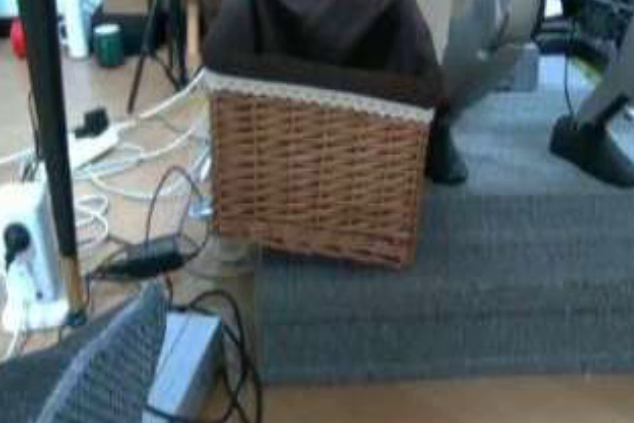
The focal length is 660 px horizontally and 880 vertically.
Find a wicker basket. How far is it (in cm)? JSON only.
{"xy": [318, 169], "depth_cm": 91.2}
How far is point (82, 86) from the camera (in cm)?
203.1
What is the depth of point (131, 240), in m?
1.290
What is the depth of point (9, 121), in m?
1.780
